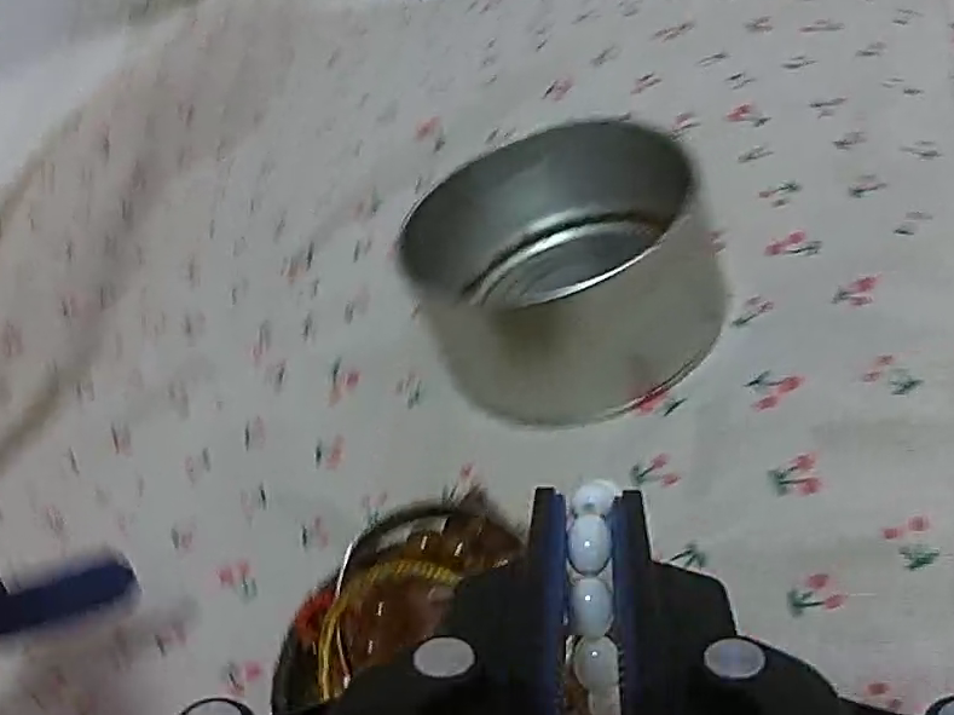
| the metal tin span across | 89 mm |
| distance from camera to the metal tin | 205 mm |
